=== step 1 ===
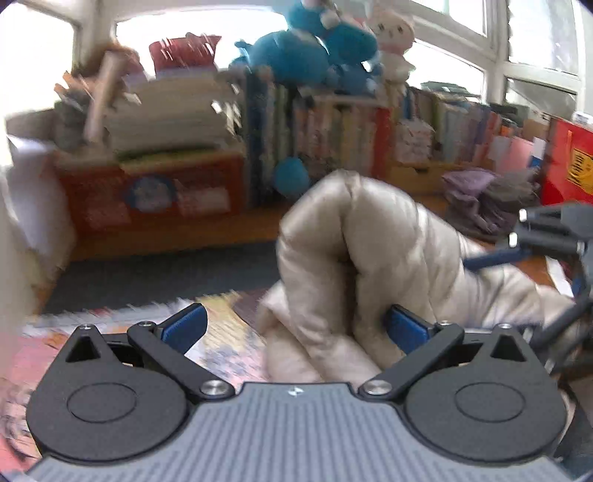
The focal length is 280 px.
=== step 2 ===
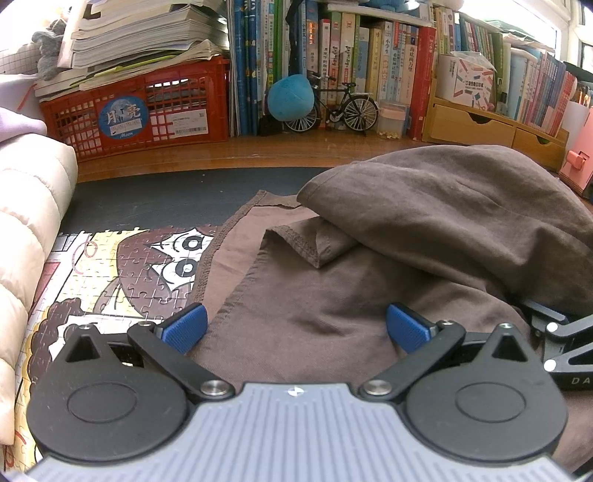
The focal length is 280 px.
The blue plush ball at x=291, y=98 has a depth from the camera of 38.2 cm.
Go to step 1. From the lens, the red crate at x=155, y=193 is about 47.2 cm away.
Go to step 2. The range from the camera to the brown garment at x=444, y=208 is 14.7 cm.
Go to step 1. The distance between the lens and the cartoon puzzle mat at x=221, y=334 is 27.9 cm.
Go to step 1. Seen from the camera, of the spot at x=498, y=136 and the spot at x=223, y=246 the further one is the spot at x=498, y=136.
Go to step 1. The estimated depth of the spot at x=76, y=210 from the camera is 41.6 cm.
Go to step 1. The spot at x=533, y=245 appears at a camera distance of 16.3 cm.
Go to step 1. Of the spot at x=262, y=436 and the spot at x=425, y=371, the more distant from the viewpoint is the spot at x=425, y=371.
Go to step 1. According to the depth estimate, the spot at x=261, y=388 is 6.1 cm from the camera.
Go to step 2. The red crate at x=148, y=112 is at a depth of 36.9 cm.
